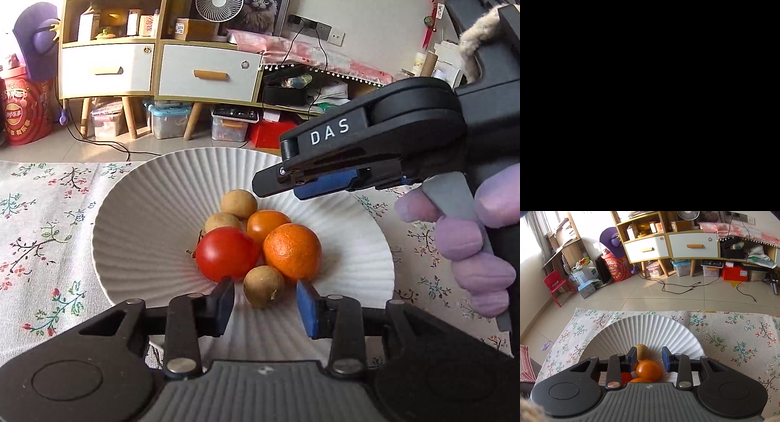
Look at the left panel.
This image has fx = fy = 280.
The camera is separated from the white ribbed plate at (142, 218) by 18.8 centimeters.
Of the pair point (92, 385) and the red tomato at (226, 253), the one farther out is the red tomato at (226, 253).
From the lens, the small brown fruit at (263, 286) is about 16.1 centimeters away.
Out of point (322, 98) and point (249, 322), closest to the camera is point (249, 322).
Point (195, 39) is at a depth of 83.7 centimeters.
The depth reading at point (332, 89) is 112.0 centimeters.
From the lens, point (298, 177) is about 14.5 centimeters away.
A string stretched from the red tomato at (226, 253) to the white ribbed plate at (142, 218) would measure 6.9 centimeters.
